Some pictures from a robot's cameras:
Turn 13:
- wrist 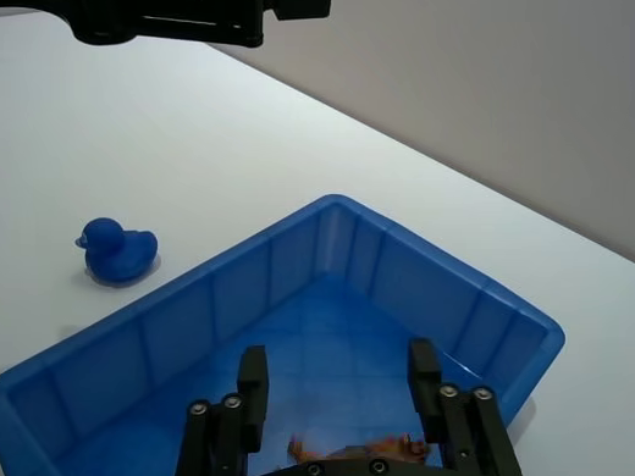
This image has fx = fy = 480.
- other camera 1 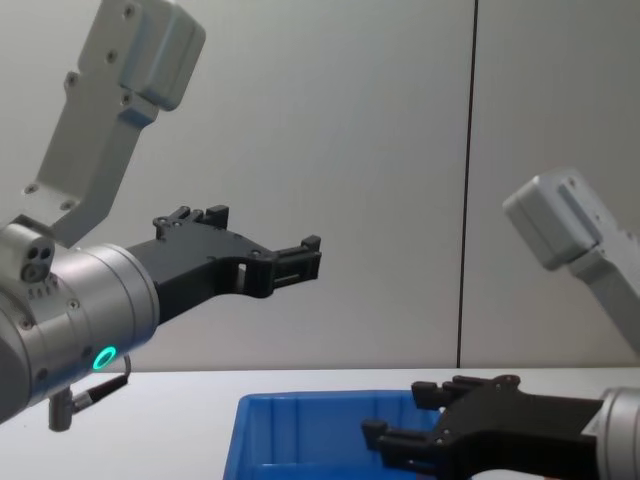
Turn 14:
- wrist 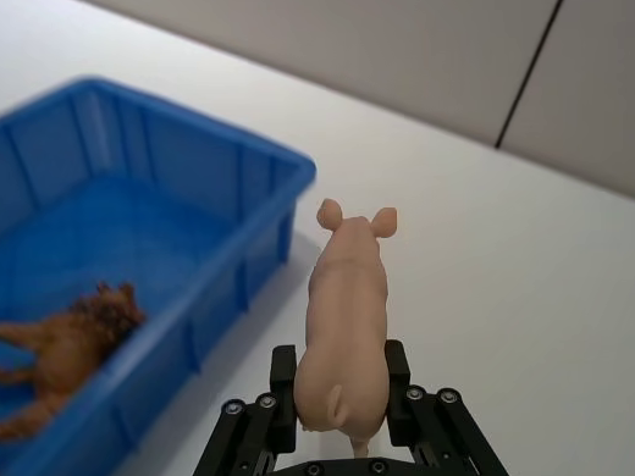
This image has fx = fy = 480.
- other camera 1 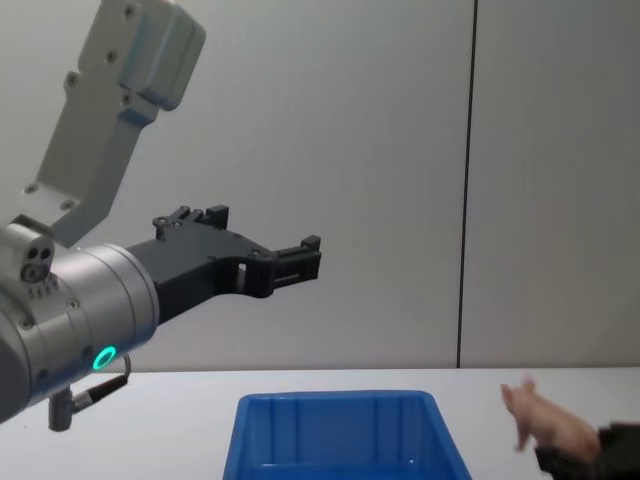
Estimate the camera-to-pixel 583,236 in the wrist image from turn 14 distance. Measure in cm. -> 37.4 centimetres.
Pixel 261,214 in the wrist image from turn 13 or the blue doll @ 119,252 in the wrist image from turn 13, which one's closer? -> The blue doll @ 119,252 in the wrist image from turn 13.
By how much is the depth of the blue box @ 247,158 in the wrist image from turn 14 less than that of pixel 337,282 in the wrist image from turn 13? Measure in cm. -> 7.0 centimetres.
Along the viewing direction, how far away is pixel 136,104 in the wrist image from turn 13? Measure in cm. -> 56.4 centimetres.
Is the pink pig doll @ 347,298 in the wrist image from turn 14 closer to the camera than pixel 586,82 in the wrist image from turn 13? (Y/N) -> Y.
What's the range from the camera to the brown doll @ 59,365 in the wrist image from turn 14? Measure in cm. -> 21.7 centimetres.
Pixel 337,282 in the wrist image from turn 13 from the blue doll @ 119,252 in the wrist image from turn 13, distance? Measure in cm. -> 16.1 centimetres.
